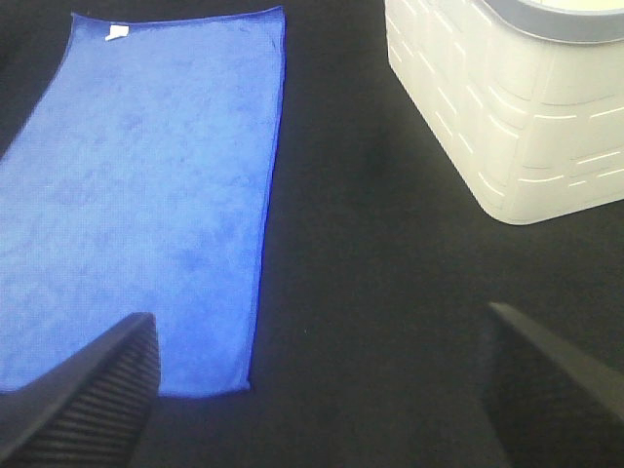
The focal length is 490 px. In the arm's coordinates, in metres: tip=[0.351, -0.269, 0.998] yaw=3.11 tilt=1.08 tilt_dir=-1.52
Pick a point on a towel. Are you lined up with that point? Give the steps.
Towel: at (147, 195)
Where the gripper would land, going straight down: below the image
Gap right in the image ≈ -0.198 m
Gap up in the image ≈ 0.297 m
Image right, in the arm's axes = (cos(yaw), sin(yaw)) = (cos(3.11), sin(3.11)) = (-1.000, 0.032)
Image up, in the arm's axes = (-sin(yaw), cos(yaw)) = (-0.032, -1.000)
Move = gap right × image right + gap up × image up = -0.198 × (-1.000, 0.032) + 0.297 × (-0.032, -1.000) = (0.188, -0.303) m
Goal = tip + move = (0.351, -0.269) + (0.188, -0.303) = (0.539, -0.572) m
Length of the move = √(0.188² + (-0.303)²) = 0.357 m
Lined up (within 0.02 m)? 0.357 ≥ 0.02, so no
